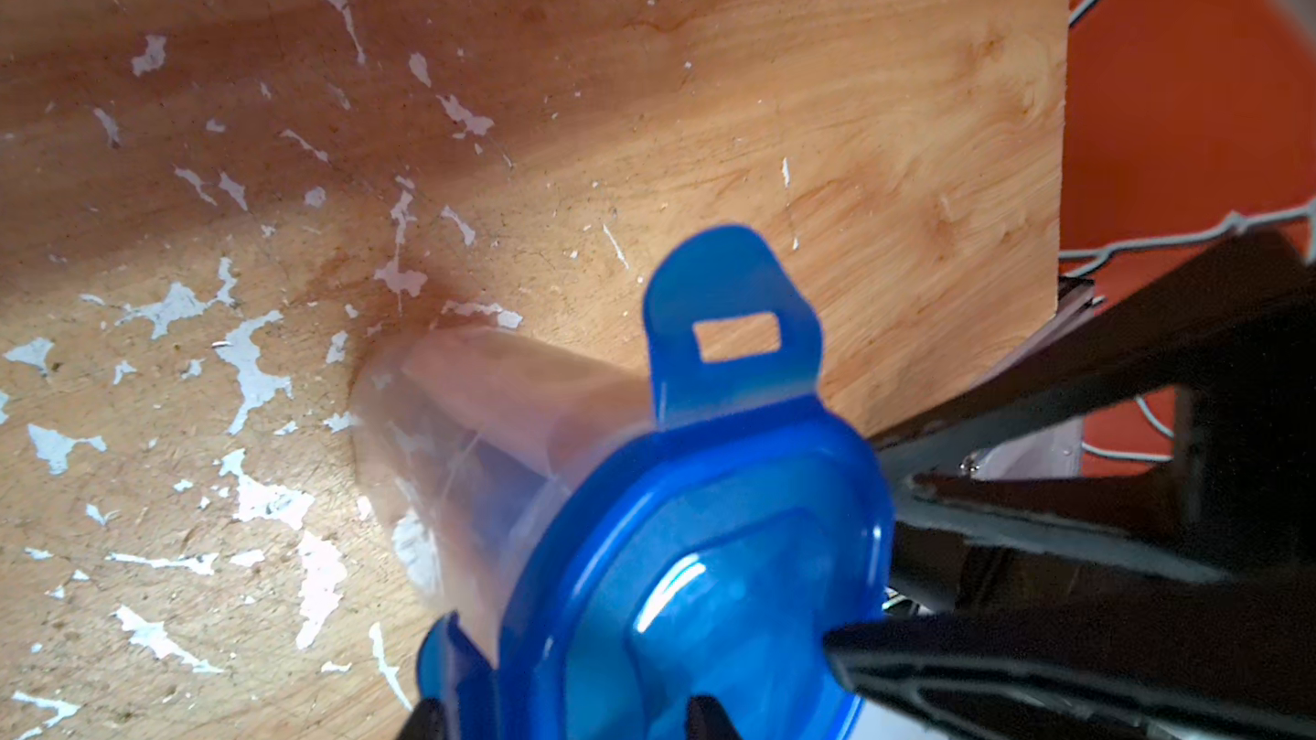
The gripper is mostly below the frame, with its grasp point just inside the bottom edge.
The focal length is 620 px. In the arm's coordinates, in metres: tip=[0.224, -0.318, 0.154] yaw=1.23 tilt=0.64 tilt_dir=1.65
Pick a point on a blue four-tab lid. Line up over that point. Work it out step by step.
Blue four-tab lid: at (690, 606)
Spot straight below the gripper: (570, 727)
Offset right in the image ≈ 0.023 m
Offset up in the image ≈ 0.013 m
Image right, in the arm's axes = (cos(yaw), sin(yaw)) = (cos(1.23), sin(1.23)) = (0.334, 0.942)
Image up, in the arm's axes = (-sin(yaw), cos(yaw)) = (-0.942, 0.334)
Move = offset right × image right + offset up × image up = 0.023 × (0.334, 0.942) + 0.013 × (-0.942, 0.334) = (-0.005, 0.026) m
Goal = tip + move = (0.224, -0.318) + (-0.005, 0.026) = (0.219, -0.292) m
Length of the move = √((-0.005)² + 0.026²) = 0.026 m
Lined up already (within 0.02 m)? 0.026 ≥ 0.02, so no
